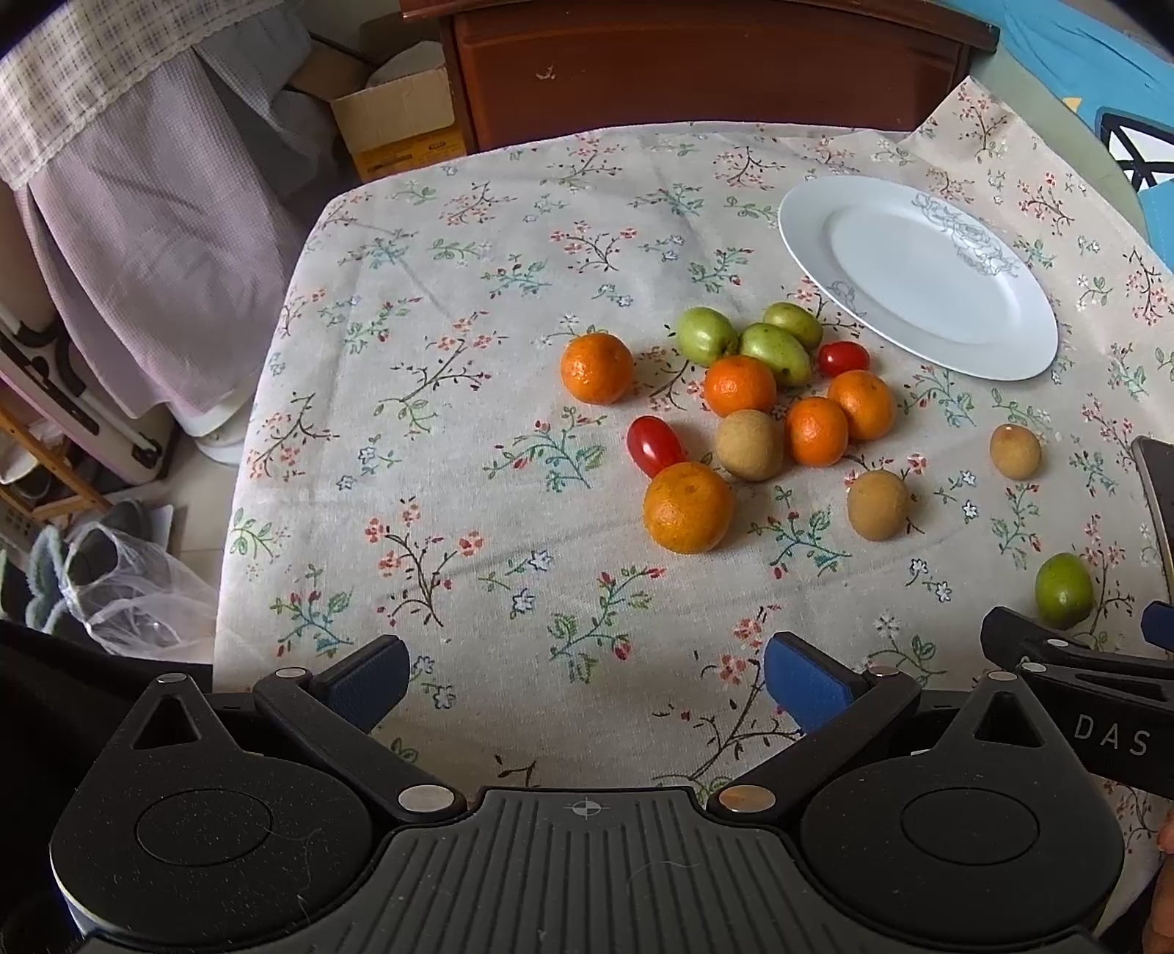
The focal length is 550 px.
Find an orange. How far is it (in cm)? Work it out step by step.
Pixel: (687, 498)
Edge pixels: (671, 550), (703, 465)
Size in the image = √((703 - 671)² + (550 - 465)²) = 91 px
Actual size ≈ 3.4 cm
Depth = focal length · actual size / size in the image = 550 · 3.4 / 91 = 20.5 cm
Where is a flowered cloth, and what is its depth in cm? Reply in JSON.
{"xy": [425, 488], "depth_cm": 23.6}
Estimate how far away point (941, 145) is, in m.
0.342
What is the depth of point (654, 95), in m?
0.347
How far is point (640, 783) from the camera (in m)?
0.172
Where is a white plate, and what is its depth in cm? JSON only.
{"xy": [902, 260], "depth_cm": 29.1}
